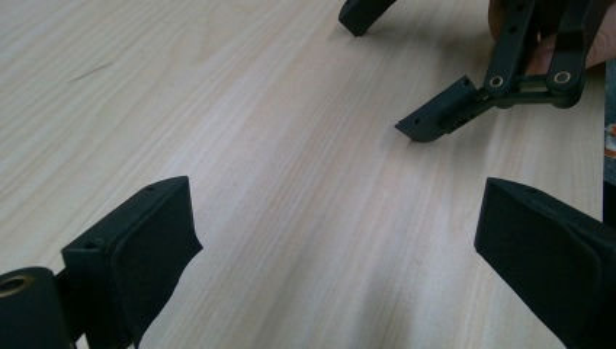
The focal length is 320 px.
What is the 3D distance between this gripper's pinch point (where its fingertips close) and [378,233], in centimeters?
4.9

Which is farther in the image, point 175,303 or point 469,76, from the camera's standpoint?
point 469,76

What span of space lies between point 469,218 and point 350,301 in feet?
0.238

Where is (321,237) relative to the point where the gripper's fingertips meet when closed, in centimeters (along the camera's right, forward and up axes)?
(-0.3, 3.5, -2.2)

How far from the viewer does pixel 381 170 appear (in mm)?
168

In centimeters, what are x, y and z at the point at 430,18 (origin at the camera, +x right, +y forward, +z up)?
(9.4, 23.9, 11.9)

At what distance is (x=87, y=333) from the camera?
6.2 cm

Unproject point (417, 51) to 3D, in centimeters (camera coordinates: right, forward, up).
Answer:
(7.6, 21.9, 8.6)

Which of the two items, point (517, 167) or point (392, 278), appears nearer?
point (392, 278)

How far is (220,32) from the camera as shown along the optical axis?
0.224m

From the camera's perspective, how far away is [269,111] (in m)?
0.188

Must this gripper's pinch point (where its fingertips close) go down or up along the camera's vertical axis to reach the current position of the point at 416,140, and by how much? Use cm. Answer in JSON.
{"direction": "up", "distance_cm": 2.6}

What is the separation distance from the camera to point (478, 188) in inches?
6.46

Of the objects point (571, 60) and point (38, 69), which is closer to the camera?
point (571, 60)

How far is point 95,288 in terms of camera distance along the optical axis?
60mm

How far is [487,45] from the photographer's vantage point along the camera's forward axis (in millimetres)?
224

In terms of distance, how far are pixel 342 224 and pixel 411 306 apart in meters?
0.046

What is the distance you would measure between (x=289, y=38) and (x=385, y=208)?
0.461 ft

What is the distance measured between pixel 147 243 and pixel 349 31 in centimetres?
19.9

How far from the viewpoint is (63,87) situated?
7.63 inches

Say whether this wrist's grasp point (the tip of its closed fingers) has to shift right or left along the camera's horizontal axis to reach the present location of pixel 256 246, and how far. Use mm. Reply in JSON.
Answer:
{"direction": "left", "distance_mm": 33}

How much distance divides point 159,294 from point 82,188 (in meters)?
0.118

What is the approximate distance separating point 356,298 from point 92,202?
135 millimetres

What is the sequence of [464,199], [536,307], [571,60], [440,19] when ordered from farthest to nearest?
[440,19]
[464,199]
[571,60]
[536,307]

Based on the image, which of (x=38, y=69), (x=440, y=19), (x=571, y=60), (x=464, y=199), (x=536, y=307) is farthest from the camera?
(x=440, y=19)

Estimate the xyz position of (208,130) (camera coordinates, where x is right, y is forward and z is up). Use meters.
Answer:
(-0.057, 0.180, 0.025)

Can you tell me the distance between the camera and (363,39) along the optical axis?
0.735 ft
